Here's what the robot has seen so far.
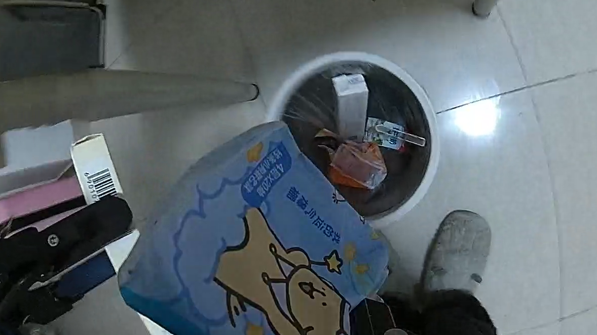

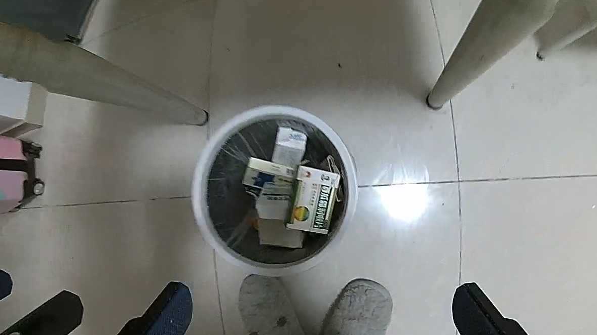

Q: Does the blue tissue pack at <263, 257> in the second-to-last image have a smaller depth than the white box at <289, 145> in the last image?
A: Yes
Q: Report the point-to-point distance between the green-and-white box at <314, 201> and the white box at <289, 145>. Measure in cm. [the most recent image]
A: Approximately 9.6 cm
